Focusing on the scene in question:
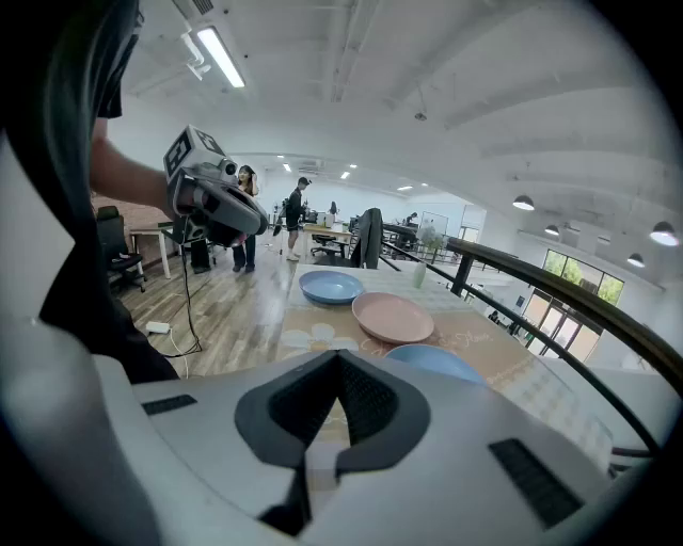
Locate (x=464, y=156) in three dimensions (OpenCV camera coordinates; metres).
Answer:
(2.855, -2.662, 2.654)

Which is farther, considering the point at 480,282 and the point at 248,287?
the point at 480,282

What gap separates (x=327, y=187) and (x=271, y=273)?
12.126 ft

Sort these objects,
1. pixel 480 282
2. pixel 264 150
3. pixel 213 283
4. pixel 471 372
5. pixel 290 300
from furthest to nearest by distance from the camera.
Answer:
pixel 480 282 > pixel 264 150 > pixel 213 283 > pixel 290 300 > pixel 471 372

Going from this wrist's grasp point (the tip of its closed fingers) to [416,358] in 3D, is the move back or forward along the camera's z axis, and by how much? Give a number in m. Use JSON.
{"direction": "forward", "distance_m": 0.212}

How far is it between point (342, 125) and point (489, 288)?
18.707 feet

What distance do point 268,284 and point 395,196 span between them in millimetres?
4970

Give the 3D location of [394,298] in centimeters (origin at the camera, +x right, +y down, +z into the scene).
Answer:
(19.6, 9.4, 56.2)

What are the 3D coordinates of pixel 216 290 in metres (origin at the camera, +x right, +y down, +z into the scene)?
(-1.607, 0.239, 1.782)

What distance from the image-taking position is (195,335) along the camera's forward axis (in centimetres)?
105.5

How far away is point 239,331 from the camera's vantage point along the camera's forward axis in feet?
4.14

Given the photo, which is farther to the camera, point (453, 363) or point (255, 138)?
point (255, 138)

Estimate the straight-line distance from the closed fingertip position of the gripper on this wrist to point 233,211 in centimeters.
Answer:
18.1

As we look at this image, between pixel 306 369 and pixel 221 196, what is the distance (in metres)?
0.20

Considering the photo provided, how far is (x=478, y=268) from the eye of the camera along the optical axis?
3.97 metres

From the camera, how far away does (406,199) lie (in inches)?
202.19

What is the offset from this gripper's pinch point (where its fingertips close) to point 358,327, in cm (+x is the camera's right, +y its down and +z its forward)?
(5.6, 10.0, 32.0)

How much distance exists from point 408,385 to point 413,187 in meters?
5.98

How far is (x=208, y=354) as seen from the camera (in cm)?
94.7

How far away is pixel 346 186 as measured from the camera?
4893mm

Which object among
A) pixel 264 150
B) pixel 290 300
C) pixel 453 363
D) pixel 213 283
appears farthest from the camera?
pixel 264 150

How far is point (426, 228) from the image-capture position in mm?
694

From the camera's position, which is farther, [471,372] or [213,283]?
[213,283]

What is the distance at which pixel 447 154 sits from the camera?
106.50 inches

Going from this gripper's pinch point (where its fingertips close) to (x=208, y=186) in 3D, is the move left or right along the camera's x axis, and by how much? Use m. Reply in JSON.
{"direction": "left", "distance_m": 0.153}

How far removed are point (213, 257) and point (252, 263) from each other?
0.94 metres

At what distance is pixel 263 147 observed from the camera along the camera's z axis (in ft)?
8.55
